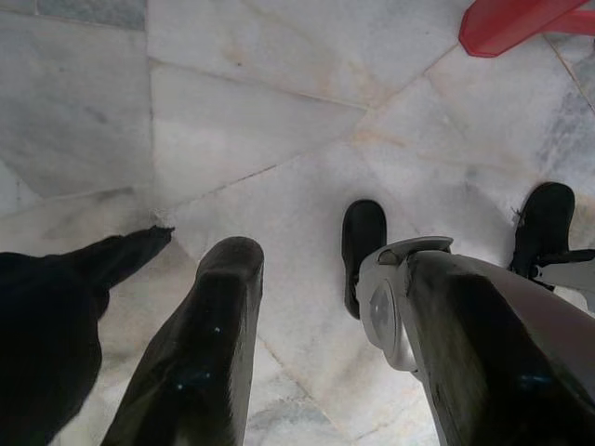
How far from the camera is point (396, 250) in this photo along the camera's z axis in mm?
341

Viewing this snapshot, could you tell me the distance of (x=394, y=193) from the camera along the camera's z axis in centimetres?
62.8

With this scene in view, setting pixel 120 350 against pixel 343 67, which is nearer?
pixel 343 67

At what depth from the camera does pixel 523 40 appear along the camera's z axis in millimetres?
513

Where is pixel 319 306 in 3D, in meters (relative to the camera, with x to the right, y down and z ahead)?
(0.029, 0.141, 0.652)

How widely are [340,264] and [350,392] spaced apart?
0.235m

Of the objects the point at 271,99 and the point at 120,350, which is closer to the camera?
the point at 271,99

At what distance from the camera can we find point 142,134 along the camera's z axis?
61.7 cm

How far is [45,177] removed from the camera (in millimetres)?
633

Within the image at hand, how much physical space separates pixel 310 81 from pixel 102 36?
336 mm

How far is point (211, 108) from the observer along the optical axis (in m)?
0.608

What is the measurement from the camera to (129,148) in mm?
622

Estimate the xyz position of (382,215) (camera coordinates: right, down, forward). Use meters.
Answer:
(0.131, -0.014, 0.623)

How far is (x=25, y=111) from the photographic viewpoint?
616mm

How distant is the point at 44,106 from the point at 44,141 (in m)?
0.057

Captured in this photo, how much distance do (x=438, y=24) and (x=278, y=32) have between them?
249 millimetres

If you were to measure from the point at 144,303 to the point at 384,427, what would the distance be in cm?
48.4

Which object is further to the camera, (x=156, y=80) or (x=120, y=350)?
(x=120, y=350)

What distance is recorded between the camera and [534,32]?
0.485 meters

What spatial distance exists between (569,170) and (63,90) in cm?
83.1

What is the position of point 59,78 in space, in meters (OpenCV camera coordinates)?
(-0.391, -0.235, 0.605)
